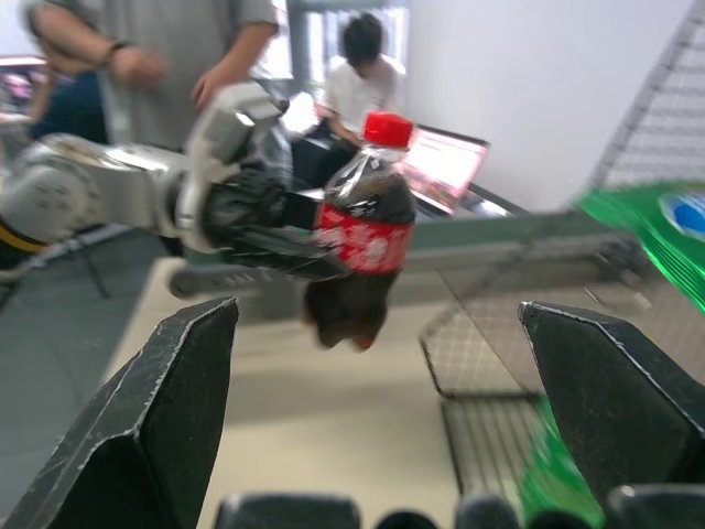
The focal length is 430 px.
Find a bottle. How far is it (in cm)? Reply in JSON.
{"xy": [368, 212], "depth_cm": 26.4}
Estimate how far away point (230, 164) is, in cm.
31.1
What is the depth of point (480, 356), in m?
0.463
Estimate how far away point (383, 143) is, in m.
0.258
